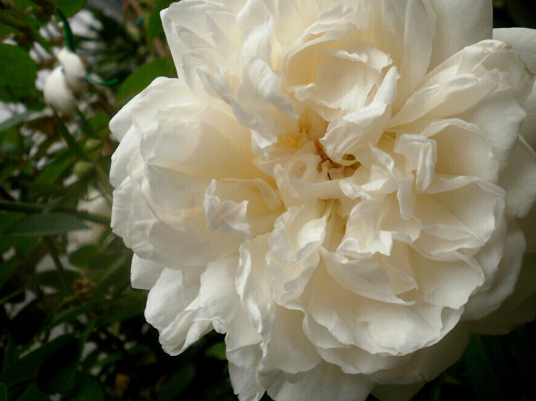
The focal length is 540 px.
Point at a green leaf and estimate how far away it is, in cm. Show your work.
Location: (46, 225)
Edge pixels: (6, 231), (88, 226)
Apparent size = √((88 - 6)² + (231 - 226)²) = 82 px
Real size ≈ 2.3 cm
Distance = focal length × real size / apparent size = 540 × 2.3 / 82 = 15.1 cm
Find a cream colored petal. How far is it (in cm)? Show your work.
Location: (318, 389)
Edge pixels: (266, 389), (370, 389)
Apparent size = 370 - 266 = 104 px
Real size ≈ 2.0 cm
Distance = focal length × real size / apparent size = 540 × 2.0 / 104 = 10.4 cm
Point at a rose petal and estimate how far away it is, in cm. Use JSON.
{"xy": [458, 11], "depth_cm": 10.2}
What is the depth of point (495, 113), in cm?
9.5
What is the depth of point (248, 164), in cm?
11.5
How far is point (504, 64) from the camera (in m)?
0.10
